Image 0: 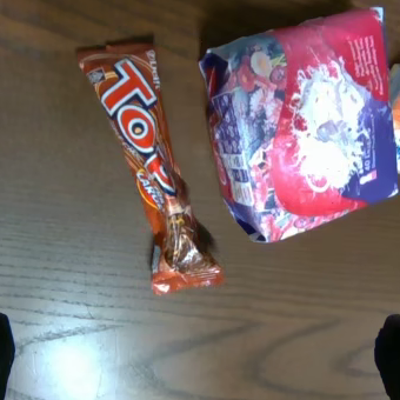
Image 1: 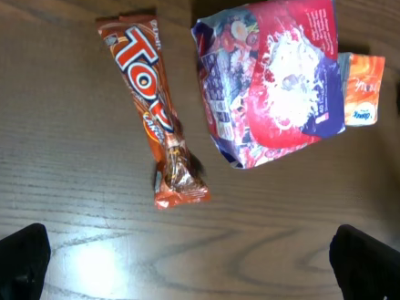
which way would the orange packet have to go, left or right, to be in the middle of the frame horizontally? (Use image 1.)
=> Right.
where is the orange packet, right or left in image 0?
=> Left.
